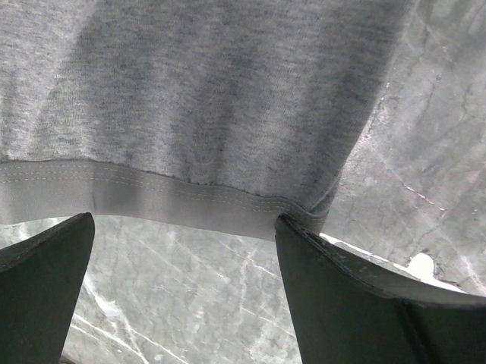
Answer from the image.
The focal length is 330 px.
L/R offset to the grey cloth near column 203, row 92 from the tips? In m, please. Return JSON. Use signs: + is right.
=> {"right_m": 0.008}
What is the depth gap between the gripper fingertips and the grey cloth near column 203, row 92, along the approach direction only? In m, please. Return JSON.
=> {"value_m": 0.026}
